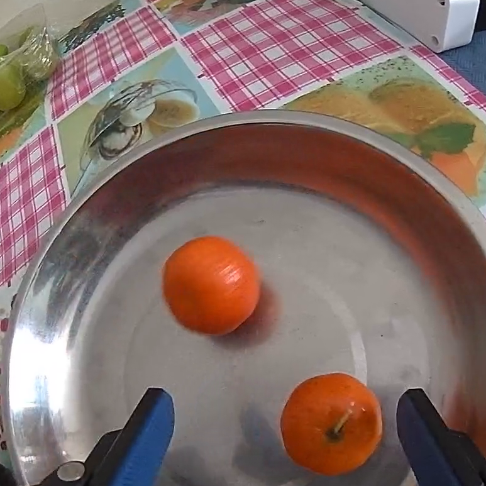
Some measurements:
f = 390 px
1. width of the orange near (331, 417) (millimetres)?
35 mm
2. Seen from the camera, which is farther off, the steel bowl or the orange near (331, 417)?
The steel bowl
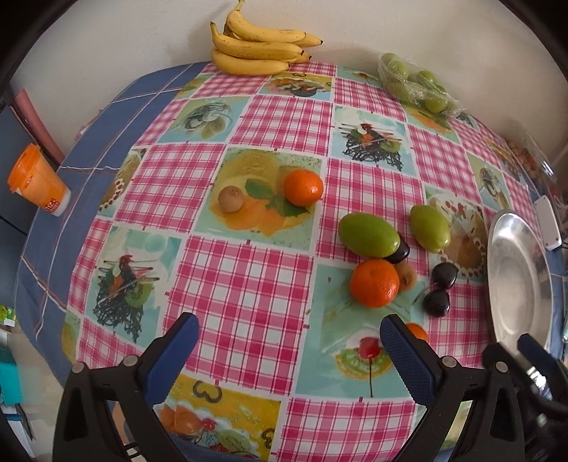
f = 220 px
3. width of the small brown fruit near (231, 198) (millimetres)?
24 mm
